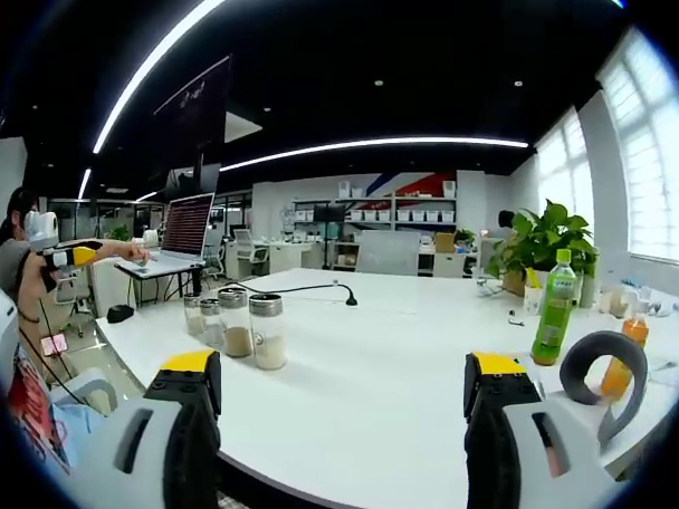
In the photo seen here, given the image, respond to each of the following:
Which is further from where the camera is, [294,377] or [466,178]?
[466,178]

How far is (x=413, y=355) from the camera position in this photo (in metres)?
0.410

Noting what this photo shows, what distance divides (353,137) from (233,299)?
161.61 inches

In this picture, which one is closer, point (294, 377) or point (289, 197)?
point (294, 377)

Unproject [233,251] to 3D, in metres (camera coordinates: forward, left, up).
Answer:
(4.025, 1.937, 0.044)

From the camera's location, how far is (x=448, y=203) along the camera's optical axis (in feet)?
15.990

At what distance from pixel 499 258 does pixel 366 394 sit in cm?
73.8

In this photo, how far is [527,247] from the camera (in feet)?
1.931

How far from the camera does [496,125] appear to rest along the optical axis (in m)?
2.696

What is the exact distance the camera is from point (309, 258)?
4.363 metres

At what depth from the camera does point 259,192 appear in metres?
5.947

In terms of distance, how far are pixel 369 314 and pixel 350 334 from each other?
15.1 centimetres

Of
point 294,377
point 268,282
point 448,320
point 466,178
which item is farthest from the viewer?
point 466,178

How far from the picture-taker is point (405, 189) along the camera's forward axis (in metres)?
5.244

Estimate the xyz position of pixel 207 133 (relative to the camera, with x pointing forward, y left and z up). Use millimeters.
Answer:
(598, 429, 386)

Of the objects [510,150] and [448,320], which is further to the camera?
[510,150]

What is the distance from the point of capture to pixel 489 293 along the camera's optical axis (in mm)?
834

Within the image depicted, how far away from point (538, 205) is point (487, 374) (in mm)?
4556

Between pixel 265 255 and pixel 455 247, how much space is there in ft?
10.186

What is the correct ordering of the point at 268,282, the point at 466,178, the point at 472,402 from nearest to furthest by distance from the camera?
the point at 472,402
the point at 268,282
the point at 466,178

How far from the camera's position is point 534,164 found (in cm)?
299.0

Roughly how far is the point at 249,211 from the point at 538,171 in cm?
663.1

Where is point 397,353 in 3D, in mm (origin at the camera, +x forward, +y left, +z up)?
(422, -111, -193)
